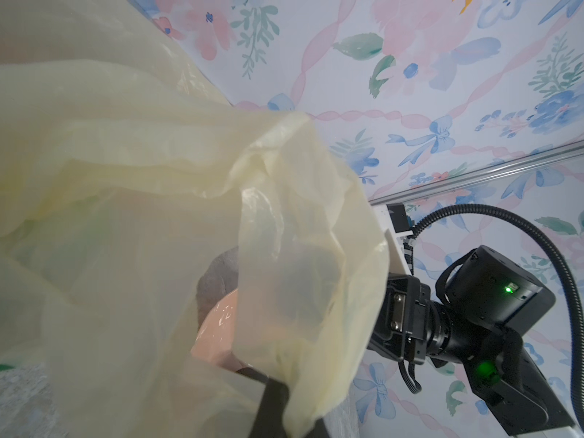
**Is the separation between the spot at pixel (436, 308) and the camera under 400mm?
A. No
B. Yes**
B

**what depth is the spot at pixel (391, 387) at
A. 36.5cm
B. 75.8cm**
B

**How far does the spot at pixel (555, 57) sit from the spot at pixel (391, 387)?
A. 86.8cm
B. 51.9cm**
A

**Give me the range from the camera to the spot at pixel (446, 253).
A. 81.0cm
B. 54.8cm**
A

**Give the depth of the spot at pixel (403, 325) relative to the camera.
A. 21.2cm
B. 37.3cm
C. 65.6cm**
A

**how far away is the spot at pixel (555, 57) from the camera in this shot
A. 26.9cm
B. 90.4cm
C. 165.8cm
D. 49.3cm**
D

